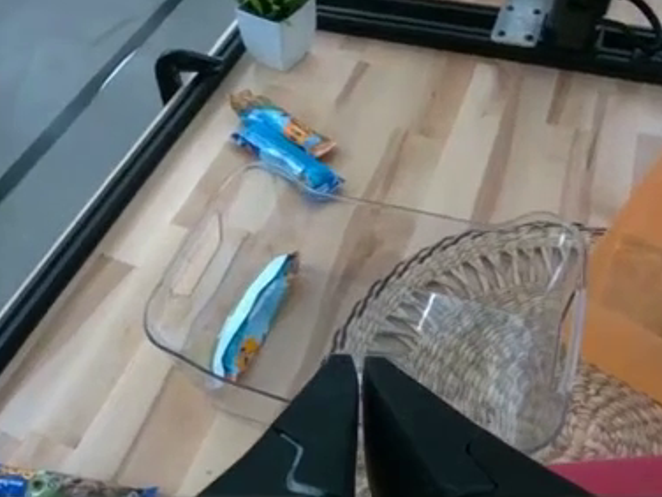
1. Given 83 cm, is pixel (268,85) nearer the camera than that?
yes
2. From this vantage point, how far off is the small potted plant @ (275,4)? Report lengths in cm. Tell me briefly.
It's 61 cm away.
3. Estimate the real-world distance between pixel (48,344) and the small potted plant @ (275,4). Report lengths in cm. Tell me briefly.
That's roughly 41 cm.
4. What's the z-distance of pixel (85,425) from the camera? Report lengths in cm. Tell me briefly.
That's 42 cm.
